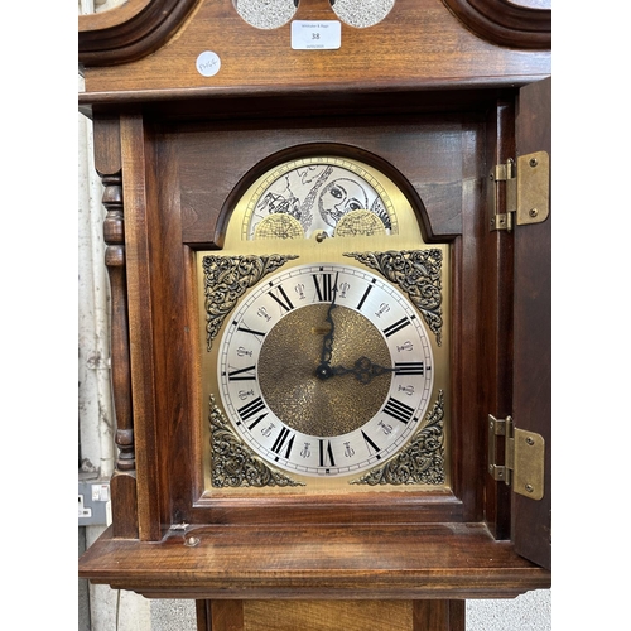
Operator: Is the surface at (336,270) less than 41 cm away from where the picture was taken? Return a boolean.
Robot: False
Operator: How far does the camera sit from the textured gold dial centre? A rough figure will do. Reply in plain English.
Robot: Approximately 81 cm.
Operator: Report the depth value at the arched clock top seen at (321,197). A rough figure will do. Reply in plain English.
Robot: Maybe 82 cm.
